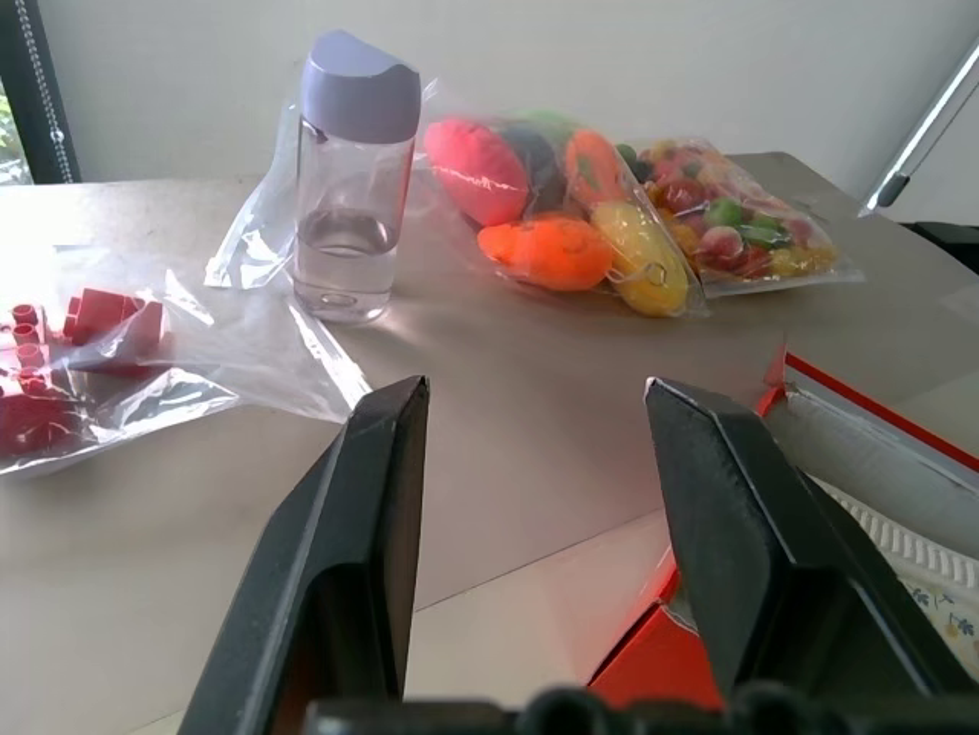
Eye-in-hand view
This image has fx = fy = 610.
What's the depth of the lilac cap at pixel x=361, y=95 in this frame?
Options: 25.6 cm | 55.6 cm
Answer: 25.6 cm
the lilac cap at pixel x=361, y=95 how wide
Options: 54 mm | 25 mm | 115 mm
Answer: 54 mm
